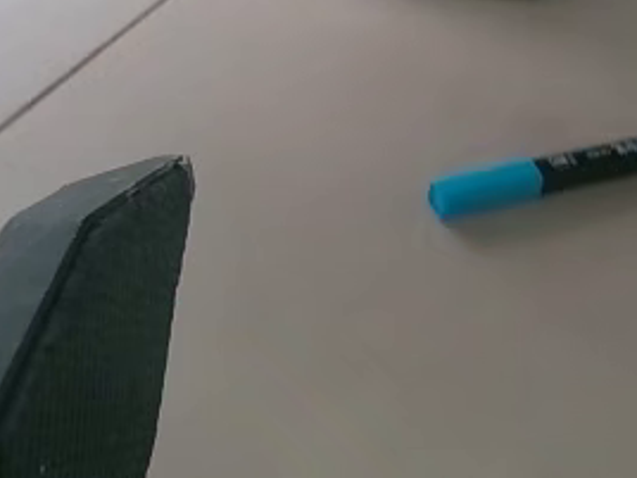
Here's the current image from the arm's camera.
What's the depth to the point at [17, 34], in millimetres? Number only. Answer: 302
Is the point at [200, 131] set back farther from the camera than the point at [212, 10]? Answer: nope
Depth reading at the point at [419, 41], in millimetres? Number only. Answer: 317
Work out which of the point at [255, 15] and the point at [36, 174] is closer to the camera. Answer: point at [36, 174]
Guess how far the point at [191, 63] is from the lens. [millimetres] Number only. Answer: 298
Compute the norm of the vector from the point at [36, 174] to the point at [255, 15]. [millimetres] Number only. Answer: 100
